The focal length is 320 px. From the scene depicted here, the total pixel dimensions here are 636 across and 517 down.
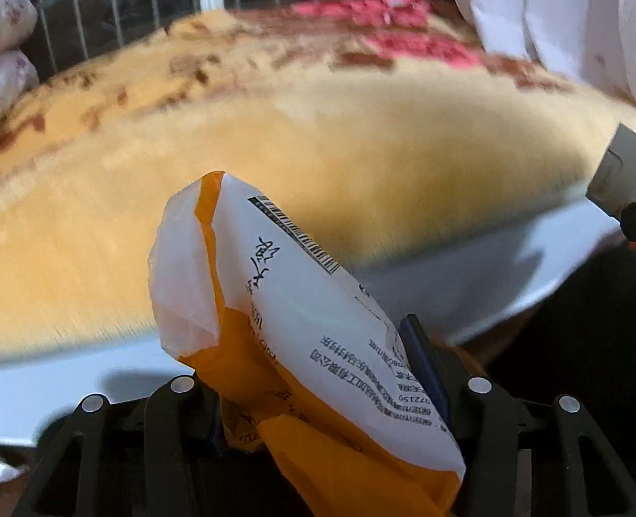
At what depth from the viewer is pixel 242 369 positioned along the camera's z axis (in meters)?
0.066

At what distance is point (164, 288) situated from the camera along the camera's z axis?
0.221ft

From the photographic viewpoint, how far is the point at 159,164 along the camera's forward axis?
0.168 m

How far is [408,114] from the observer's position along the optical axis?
194 millimetres

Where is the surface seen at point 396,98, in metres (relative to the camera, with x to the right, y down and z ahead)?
(0.059, -0.121, 0.218)

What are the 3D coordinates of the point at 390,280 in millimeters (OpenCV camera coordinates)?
(65, 20, 282)

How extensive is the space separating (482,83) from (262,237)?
349mm

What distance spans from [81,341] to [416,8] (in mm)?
920

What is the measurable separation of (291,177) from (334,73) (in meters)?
0.246

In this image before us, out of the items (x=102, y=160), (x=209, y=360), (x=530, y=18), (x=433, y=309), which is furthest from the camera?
(x=530, y=18)

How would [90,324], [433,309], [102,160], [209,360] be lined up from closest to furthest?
[209,360] < [90,324] < [102,160] < [433,309]

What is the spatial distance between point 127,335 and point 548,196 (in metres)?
0.313

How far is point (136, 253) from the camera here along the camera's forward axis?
138mm

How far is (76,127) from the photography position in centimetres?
26.0

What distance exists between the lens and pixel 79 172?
0.548 feet

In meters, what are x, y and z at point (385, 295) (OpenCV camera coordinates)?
(0.064, 0.035, 0.300)

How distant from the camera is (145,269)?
0.139 m

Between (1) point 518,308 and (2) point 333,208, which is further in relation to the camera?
(1) point 518,308

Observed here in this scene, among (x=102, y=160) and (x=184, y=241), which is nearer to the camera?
(x=184, y=241)

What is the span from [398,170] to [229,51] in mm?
364

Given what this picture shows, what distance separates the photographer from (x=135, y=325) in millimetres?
144

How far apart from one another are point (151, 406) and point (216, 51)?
47.4cm

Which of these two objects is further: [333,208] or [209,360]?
[333,208]
